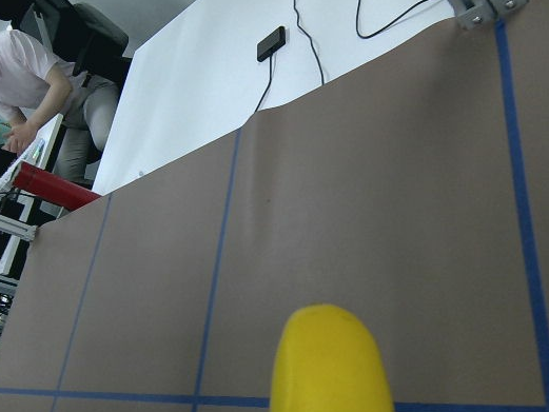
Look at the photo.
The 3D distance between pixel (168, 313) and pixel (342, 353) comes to 0.590m.
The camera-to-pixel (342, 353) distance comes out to 0.147m.
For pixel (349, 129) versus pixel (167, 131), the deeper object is pixel (167, 131).
